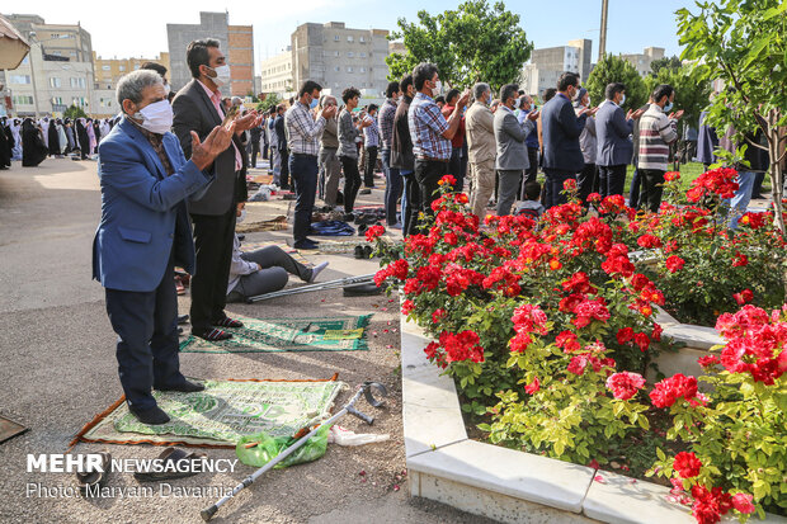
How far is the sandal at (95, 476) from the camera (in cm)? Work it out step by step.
Endpoints: (79, 490), (111, 460)
Physical size ≈ 21.1 cm
Size in the image = √((111 - 79)² + (490 - 460)²) = 44 px
Focal length ≈ 590 px
Distance = focal length · physical size / size in the image = 590 · 21.1 / 44 = 282.9 cm
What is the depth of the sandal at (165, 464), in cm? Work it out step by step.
Endpoints: (134, 473), (201, 464)
Physical size ≈ 33.3 cm
Size in the image = √((201 - 134)² + (473 - 464)²) = 68 px
Distance = focal length · physical size / size in the image = 590 · 33.3 / 68 = 288.9 cm
